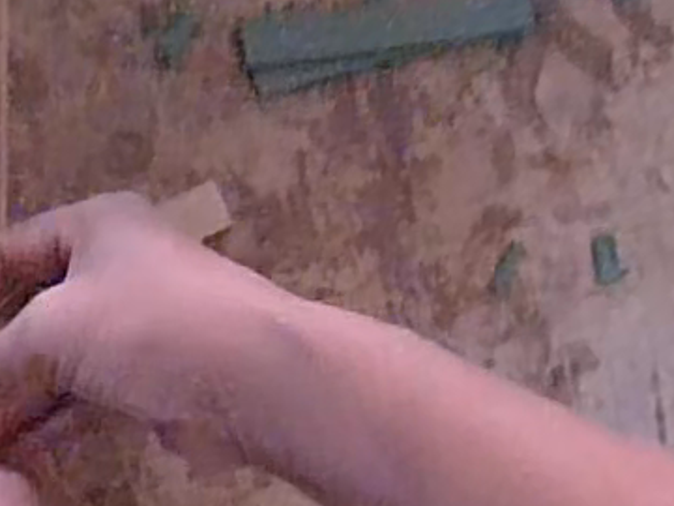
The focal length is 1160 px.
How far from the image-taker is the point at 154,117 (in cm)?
48.4

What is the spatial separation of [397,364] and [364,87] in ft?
0.61

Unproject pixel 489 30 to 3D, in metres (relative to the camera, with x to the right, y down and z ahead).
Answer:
(0.064, -0.094, 0.500)

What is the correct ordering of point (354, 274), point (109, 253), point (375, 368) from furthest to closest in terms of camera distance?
point (354, 274), point (109, 253), point (375, 368)

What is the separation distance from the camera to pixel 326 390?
1.124 feet

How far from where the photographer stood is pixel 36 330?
1.188 ft

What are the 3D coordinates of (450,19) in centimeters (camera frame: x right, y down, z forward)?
(4.7, -9.8, 49.8)

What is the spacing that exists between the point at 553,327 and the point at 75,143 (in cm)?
21.6

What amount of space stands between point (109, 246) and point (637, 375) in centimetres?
24.5

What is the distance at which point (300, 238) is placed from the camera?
0.49 meters

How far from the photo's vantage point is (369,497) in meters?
0.34

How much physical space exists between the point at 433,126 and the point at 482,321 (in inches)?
3.34

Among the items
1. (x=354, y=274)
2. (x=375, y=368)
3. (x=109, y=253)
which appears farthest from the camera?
(x=354, y=274)

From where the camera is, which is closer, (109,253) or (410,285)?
(109,253)

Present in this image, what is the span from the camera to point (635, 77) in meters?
0.51

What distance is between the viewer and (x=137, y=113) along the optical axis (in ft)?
1.58

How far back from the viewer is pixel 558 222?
0.50 metres

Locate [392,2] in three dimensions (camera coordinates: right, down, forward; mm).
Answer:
(23, -105, 496)

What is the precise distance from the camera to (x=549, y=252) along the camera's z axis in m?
0.50

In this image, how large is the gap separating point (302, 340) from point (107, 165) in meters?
0.17

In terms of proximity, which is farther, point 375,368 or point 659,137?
point 659,137

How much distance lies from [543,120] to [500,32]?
1.63 inches

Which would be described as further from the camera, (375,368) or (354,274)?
(354,274)
